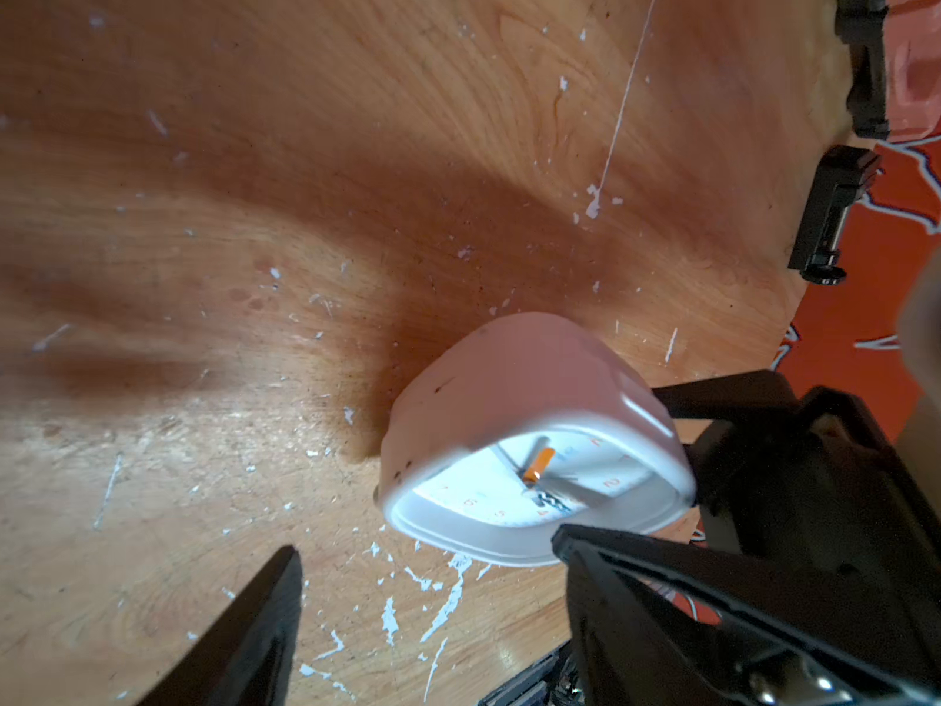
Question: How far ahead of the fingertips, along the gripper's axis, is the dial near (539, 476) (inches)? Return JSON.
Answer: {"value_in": 2.6}

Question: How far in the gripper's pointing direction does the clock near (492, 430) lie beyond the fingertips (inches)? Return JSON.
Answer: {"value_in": 1.2}

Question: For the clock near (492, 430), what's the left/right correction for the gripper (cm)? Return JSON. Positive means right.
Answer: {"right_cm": 1.7}

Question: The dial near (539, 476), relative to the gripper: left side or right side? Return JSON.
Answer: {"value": "right"}

